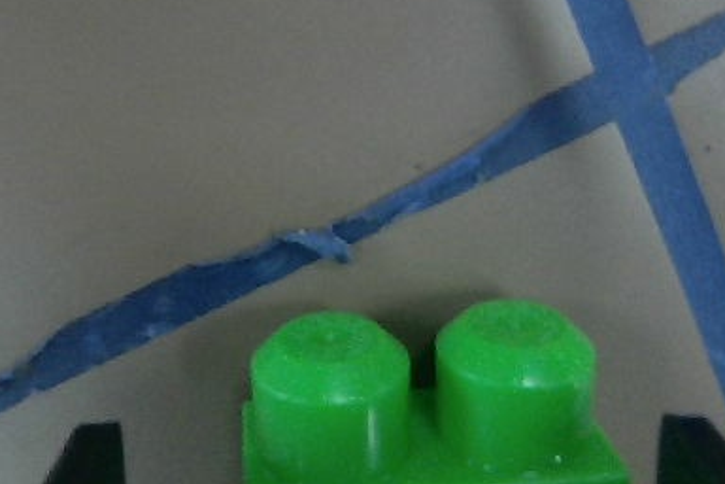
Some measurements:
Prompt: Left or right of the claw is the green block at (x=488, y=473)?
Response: Confirmed: right.

